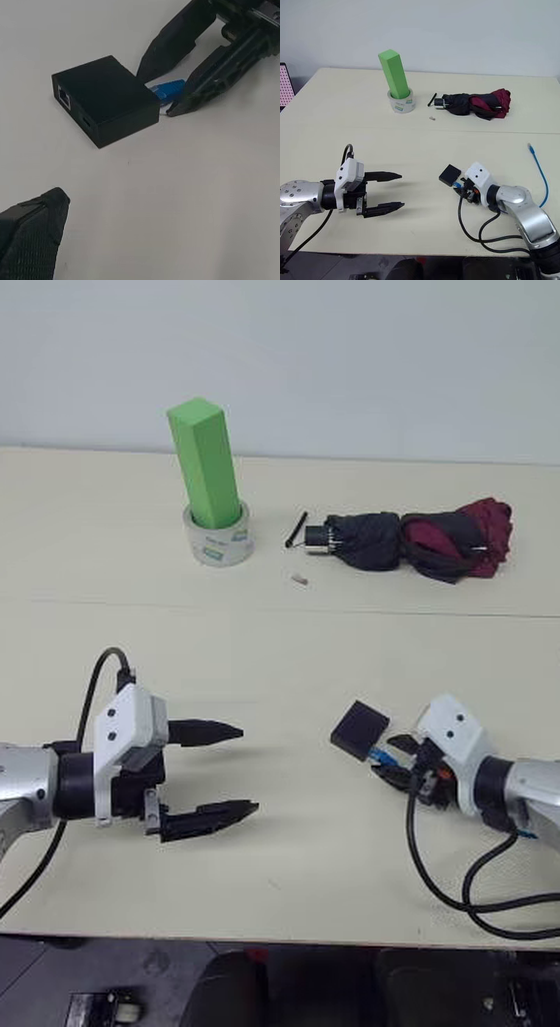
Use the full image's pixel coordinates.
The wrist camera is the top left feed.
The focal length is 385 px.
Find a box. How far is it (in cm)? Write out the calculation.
Pixel: (106, 102)
Opposite edges: (70, 114), (140, 82)
Span in pixels = √((140 - 70)² + (114 - 82)²) = 77 px
Actual span ≈ 4.9 cm
Depth = focal length · actual span / span in pixels = 385 · 4.9 / 77 = 24.5 cm
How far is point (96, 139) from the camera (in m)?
0.227
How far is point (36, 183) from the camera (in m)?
0.211
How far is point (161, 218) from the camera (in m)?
0.203
